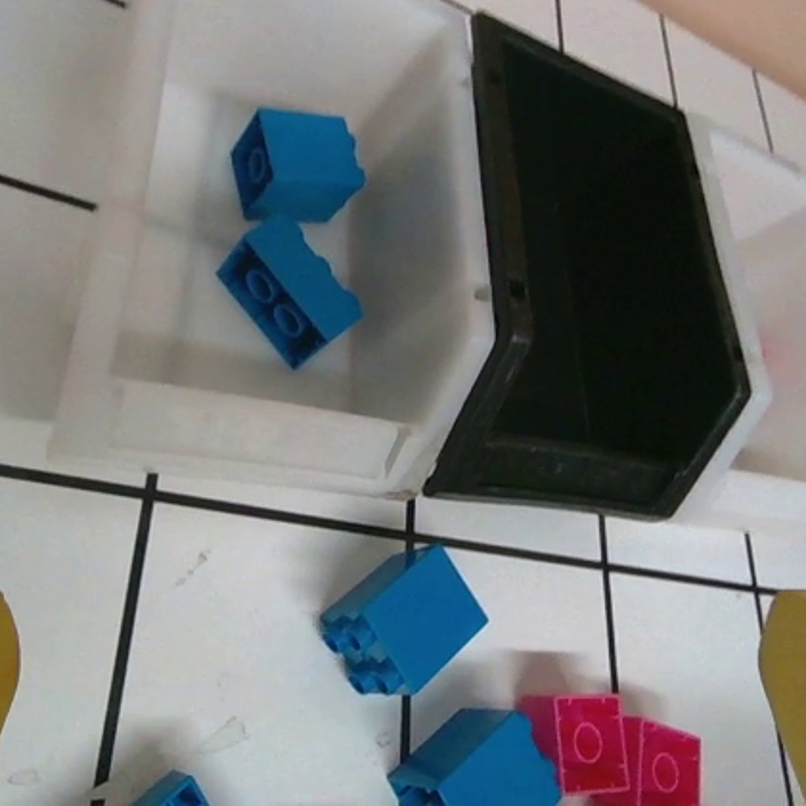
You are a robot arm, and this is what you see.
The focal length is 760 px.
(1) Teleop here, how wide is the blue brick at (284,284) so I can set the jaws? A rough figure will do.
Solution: 2 inches.
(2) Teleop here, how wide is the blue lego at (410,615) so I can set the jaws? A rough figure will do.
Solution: 2 inches.
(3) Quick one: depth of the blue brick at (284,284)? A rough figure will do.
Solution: 10 inches.
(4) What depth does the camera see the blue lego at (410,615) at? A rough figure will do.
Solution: 10 inches.
